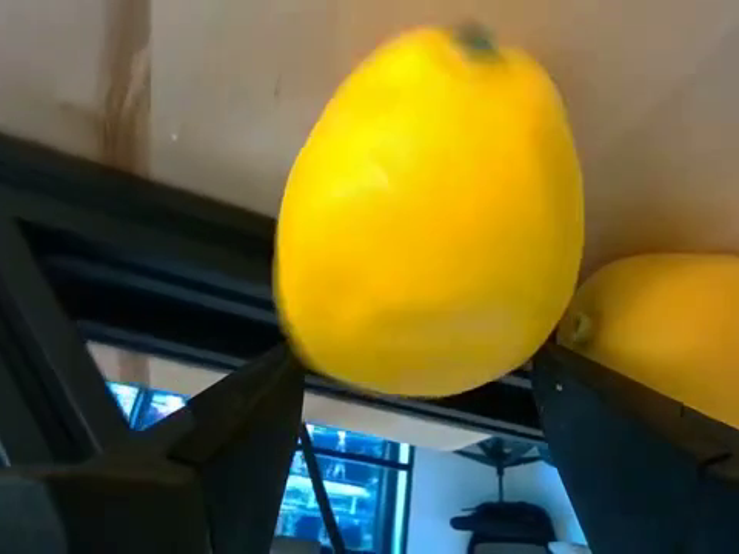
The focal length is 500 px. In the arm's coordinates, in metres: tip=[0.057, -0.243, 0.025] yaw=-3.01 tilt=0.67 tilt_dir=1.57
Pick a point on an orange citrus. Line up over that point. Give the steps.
Orange citrus: at (716, 362)
Going straight down, the gripper lands at: (432, 229)
Gap right in the image ≈ 0.058 m
Gap up in the image ≈ 0.010 m, after correcting for the viewing angle (in raw pixels, the point is below the landing spot)
Image right, in the arm's axes = (cos(yaw), sin(yaw)) = (cos(-3.01), sin(-3.01)) = (-0.991, -0.131)
Image up, in the arm's axes = (-sin(yaw), cos(yaw)) = (0.131, -0.991)
Move = gap right × image right + gap up × image up = 0.058 × (-0.991, -0.131) + 0.010 × (0.131, -0.991) = (-0.056, -0.018) m
Goal = tip + move = (0.057, -0.243) + (-0.056, -0.018) = (0.001, -0.261) m
Distance to move = √((-0.056)² + (-0.018)²) = 0.059 m
Already lined up (within 0.02 m)? 0.059 ≥ 0.02, so no
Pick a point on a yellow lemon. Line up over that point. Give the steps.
Yellow lemon: at (421, 216)
Going straight down, the gripper lands at: (432, 229)
Gap right in the image ≈ -0.004 m
Gap up in the image ≈ 0.046 m
Image right, in the arm's axes = (cos(yaw), sin(yaw)) = (cos(-3.01), sin(-3.01)) = (-0.991, -0.131)
Image up, in the arm's axes = (-sin(yaw), cos(yaw)) = (0.131, -0.991)
Move = gap right × image right + gap up × image up = -0.004 × (-0.991, -0.131) + 0.046 × (0.131, -0.991) = (0.010, -0.045) m
Goal = tip + move = (0.057, -0.243) + (0.010, -0.045) = (0.067, -0.288) m
Distance to move = √(0.010² + (-0.045)²) = 0.046 m
Already lined up (within 0.02 m)? 0.046 ≥ 0.02, so no
